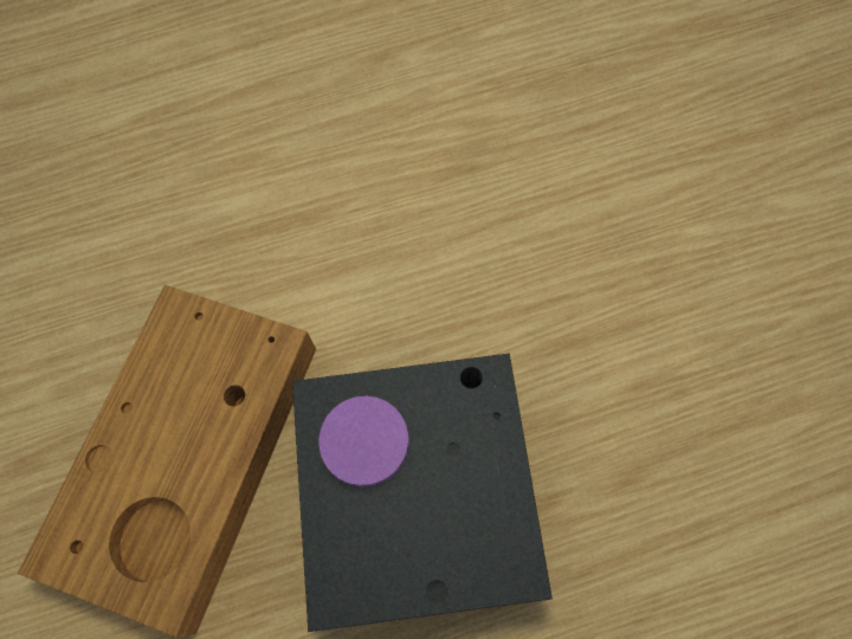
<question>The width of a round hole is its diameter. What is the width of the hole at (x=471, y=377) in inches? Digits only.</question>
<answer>0.5</answer>
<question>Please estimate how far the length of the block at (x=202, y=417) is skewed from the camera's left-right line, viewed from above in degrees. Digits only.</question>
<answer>71</answer>
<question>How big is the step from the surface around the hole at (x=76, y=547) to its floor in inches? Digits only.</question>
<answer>0.3</answer>
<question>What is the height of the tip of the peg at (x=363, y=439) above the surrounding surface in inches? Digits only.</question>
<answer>0.3</answer>
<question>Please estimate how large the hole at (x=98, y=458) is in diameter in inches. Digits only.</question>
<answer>0.6</answer>
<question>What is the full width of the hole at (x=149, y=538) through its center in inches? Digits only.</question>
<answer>1.8</answer>
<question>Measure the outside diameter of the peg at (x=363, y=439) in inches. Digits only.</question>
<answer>1.9</answer>
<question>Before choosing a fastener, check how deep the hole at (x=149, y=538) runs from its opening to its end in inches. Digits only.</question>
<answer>0.6</answer>
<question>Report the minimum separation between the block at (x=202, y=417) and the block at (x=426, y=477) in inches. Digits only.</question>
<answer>0.4</answer>
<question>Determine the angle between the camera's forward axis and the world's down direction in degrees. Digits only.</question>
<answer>21</answer>
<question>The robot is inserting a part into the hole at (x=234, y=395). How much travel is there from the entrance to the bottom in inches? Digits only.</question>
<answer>1.0</answer>
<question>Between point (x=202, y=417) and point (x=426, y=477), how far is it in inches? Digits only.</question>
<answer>5.4</answer>
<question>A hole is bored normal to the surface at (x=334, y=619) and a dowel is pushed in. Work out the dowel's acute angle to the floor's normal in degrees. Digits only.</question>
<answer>0</answer>
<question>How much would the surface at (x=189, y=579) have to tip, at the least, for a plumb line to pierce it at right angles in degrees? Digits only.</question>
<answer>0</answer>
